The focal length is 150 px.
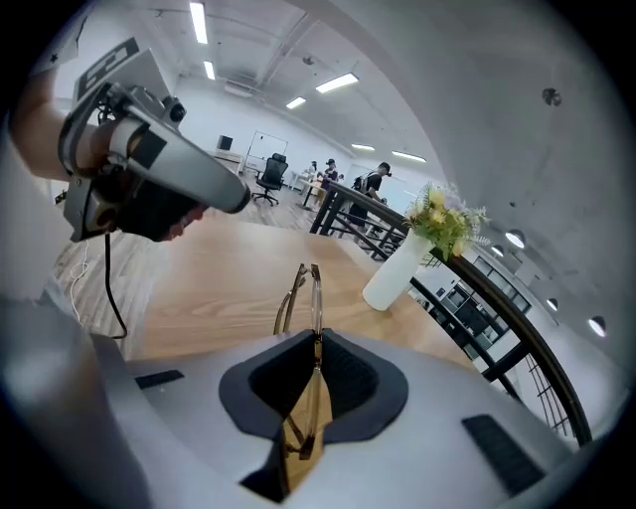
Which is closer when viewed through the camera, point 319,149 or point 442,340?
point 442,340

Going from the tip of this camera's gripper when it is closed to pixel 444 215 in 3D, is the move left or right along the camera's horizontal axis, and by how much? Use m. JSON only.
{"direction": "right", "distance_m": 0.273}

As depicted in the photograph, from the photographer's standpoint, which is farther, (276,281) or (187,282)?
(276,281)

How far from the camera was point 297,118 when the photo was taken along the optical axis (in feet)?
13.759

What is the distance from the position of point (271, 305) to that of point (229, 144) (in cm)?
570.1

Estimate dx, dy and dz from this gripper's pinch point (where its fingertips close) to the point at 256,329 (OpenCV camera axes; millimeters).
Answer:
(-95, 68, 114)

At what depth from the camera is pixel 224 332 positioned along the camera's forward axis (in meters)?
0.190

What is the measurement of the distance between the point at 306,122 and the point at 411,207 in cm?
620.0

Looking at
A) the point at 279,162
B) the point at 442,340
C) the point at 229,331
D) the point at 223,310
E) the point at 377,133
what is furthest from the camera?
the point at 377,133

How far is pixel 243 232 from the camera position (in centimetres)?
44.4

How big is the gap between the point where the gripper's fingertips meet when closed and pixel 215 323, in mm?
185

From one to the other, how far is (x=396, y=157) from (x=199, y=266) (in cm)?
600.2

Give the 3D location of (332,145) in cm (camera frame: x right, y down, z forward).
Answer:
(51.2, -426.1, 503.8)

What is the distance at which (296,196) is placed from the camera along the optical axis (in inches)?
194.80

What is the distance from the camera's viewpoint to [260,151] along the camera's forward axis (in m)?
4.353

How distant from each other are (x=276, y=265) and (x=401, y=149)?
5425 millimetres

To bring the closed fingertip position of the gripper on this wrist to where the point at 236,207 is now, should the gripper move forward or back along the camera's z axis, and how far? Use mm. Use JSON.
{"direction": "back", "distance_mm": 22}

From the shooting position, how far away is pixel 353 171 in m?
5.102

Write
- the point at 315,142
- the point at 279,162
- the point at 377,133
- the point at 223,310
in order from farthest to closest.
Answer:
the point at 315,142
the point at 377,133
the point at 279,162
the point at 223,310

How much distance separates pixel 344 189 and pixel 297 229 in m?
1.781

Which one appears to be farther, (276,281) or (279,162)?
(279,162)

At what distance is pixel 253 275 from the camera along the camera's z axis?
0.318 m

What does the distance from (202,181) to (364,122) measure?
537.1 centimetres

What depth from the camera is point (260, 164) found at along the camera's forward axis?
4543mm

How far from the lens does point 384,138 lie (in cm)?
379.1

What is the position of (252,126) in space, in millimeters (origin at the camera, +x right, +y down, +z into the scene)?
(-2224, -4326, 3870)

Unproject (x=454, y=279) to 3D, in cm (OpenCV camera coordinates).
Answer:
(503.2, 90.5, 441.9)
